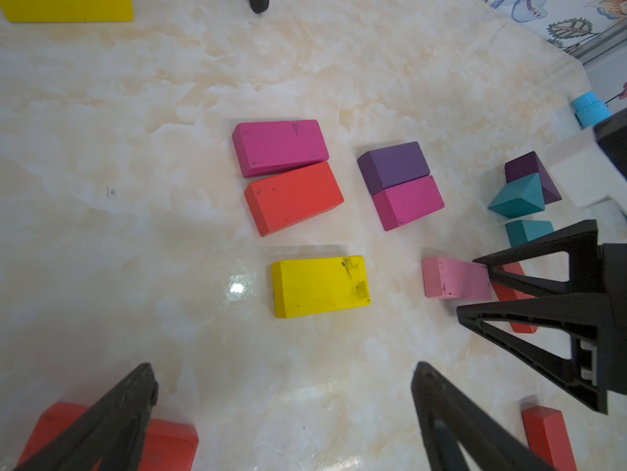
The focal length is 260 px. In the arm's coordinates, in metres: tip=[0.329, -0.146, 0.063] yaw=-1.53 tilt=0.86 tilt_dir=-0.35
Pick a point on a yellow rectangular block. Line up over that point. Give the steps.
Yellow rectangular block: pixel (319, 286)
Going straight down, the gripper lands at: (245, 359)
Gap right in the image ≈ 0.039 m
Gap up in the image ≈ 0.036 m
Image right, in the arm's axes = (cos(yaw), sin(yaw)) = (cos(-1.53), sin(-1.53)) = (0.041, -0.999)
Image up, in the arm's axes = (-sin(yaw), cos(yaw)) = (0.999, 0.041)
Move = gap right × image right + gap up × image up = 0.039 × (0.041, -0.999) + 0.036 × (0.999, 0.041) = (0.038, -0.037) m
Target = tip + move = (0.329, -0.146) + (0.038, -0.037) = (0.367, -0.183) m
Length of the move = √(0.038² + (-0.037)²) = 0.053 m
Lined up before moving (within 0.02 m)? 0.053 ≥ 0.02, so no
